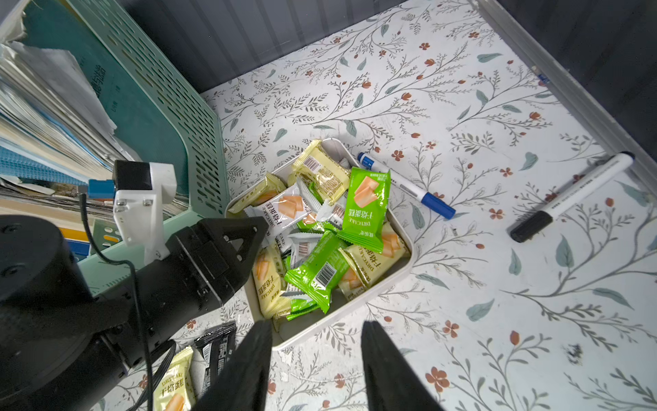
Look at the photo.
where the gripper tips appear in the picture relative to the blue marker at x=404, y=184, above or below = below
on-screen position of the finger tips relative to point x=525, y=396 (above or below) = above
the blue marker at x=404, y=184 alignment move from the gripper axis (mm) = right by 110 / down by 28
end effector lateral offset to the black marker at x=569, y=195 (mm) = right by 264
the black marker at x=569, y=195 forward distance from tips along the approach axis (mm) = 159
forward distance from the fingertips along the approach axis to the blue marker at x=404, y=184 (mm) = 217
